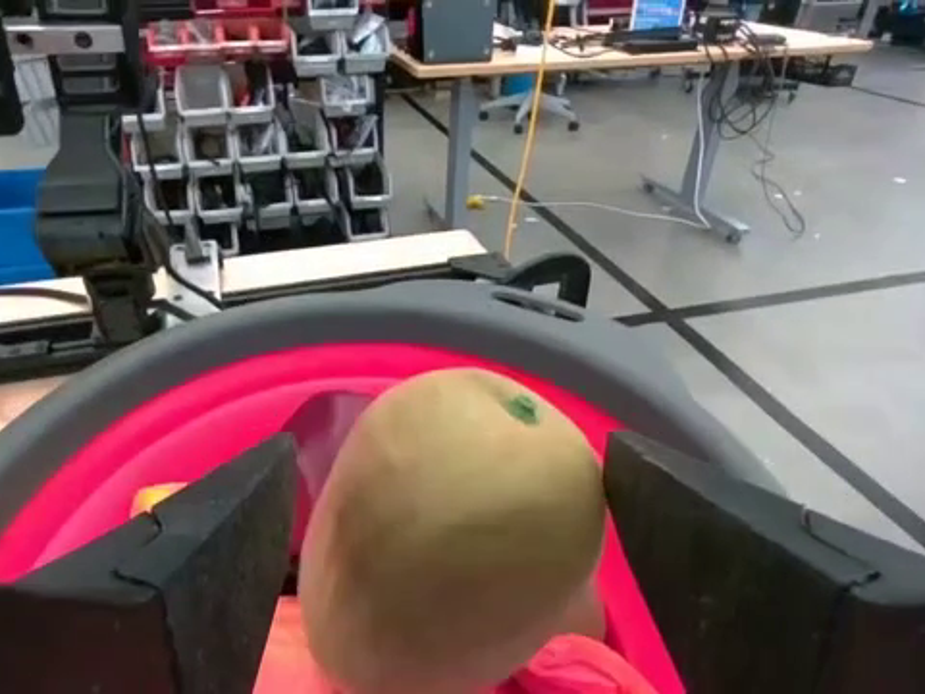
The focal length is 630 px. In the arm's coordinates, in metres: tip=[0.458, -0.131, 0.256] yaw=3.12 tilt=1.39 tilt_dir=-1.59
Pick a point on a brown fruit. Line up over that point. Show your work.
Brown fruit: at (455, 506)
Going straight down, the gripper lands at: (448, 458)
Error right in the picture ≈ -0.001 m
Error up in the picture ≈ -0.012 m
Picture right, in the arm's axes = (cos(yaw), sin(yaw)) = (cos(3.12), sin(3.12)) = (-1.000, 0.022)
Picture up, in the arm's axes = (-sin(yaw), cos(yaw)) = (-0.022, -1.000)
Move = error right * picture right + error up * picture up = -0.001 * (-1.000, 0.022) + (-0.012) * (-0.022, -1.000) = (0.001, 0.012) m
New position = tip + move = (0.458, -0.131) + (0.001, 0.012) = (0.459, -0.119) m
Length of the move = sqrt(0.001^2 + 0.012^2) = 0.012 m
Lined up to begin with (within 0.02 m)? 0.012 < 0.02, so yes
